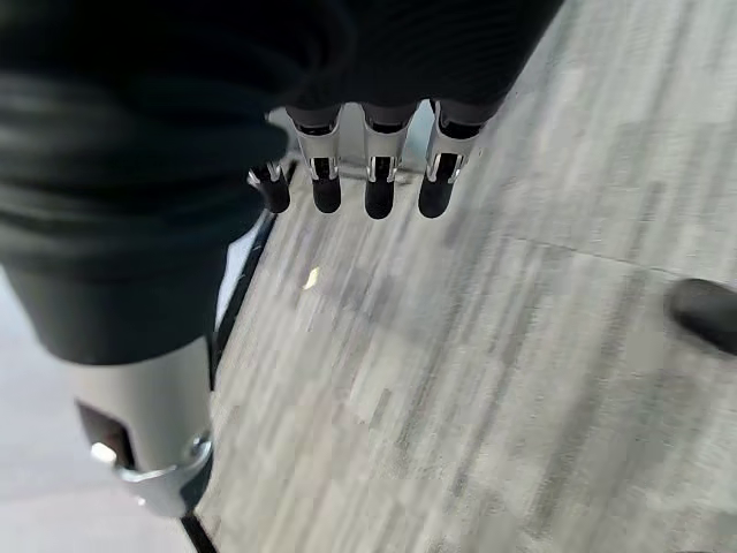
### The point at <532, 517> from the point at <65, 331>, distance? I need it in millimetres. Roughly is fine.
~678 millimetres.

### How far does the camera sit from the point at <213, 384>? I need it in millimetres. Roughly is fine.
~91 millimetres.

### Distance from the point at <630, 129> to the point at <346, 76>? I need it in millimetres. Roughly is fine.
~728 millimetres.

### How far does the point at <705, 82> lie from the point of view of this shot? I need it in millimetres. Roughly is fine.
~543 millimetres.

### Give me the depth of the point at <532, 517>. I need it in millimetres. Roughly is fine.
~552 millimetres.

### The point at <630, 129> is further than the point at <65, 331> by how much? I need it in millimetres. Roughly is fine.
~539 millimetres.

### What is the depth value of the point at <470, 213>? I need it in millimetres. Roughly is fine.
~732 millimetres.

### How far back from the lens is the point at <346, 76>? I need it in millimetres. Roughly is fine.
~76 millimetres.

